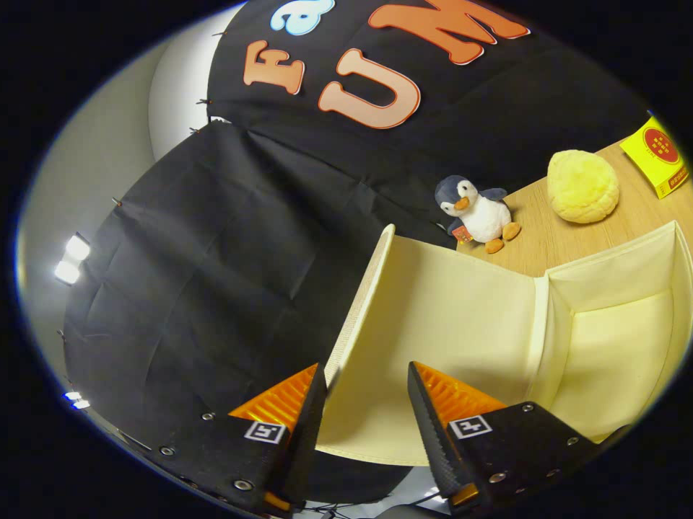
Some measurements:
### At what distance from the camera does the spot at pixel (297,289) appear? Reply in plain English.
Around 77.9 cm.

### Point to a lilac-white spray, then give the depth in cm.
I don't see the lilac-white spray anywhere in the frame.

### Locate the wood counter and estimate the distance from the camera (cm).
(535,245), 40.1 cm

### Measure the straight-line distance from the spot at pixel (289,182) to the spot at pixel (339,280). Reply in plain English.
I get 48.1 cm.

